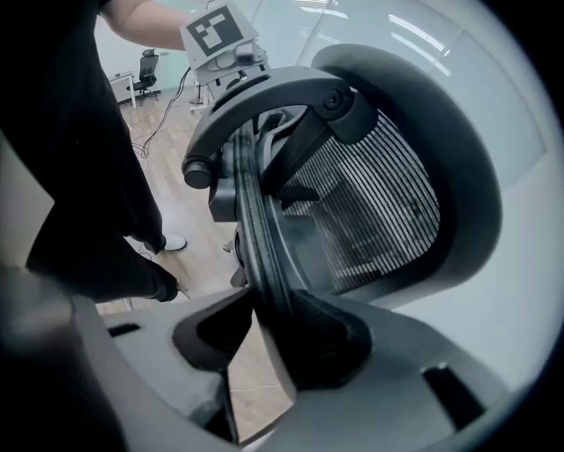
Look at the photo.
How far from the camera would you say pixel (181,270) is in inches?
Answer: 34.5 inches
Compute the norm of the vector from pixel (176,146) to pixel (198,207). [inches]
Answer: 41.7 inches
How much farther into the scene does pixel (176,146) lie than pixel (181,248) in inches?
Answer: 14.6 inches
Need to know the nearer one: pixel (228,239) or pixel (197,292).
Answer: pixel (197,292)
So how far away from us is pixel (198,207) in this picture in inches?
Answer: 44.9 inches
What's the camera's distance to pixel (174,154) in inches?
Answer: 49.6 inches
